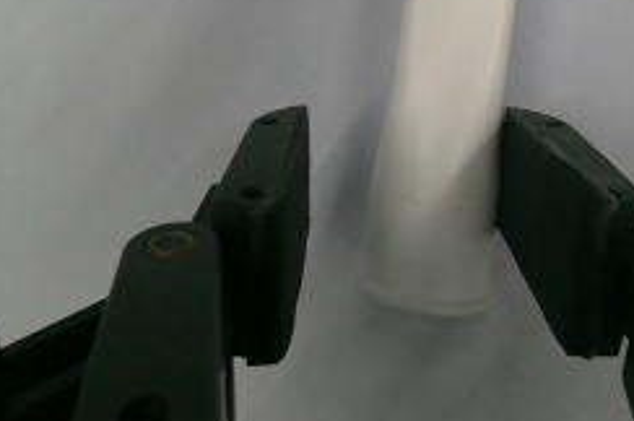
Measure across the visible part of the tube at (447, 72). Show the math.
True span ≈ 1.9 cm
Opposite edges: (395, 67), (506, 78)
Span in the image = √((506 - 395)² + (78 - 67)²) = 112 px
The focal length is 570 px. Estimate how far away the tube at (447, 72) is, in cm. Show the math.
Distance from the camera = focal length × true span / span in the image = 570 × 1.9 / 112 = 9.7 cm
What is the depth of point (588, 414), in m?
0.122
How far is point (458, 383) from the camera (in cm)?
12.4
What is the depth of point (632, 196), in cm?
7.1
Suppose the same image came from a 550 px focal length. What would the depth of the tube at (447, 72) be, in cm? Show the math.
Distance from the camera = focal length × true span / span in the image = 550 × 1.9 / 112 = 9.3 cm
